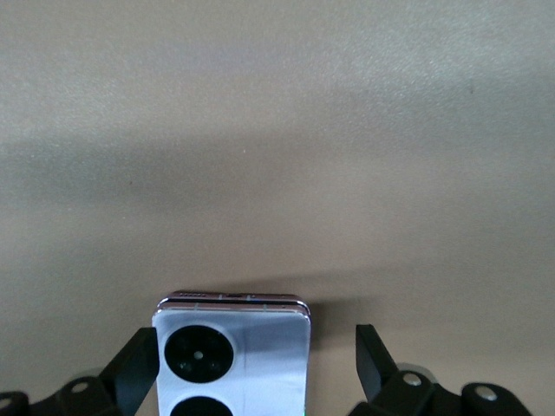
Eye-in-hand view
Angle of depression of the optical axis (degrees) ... 75°
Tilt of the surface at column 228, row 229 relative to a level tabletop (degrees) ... 0°
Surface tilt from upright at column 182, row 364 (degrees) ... 87°
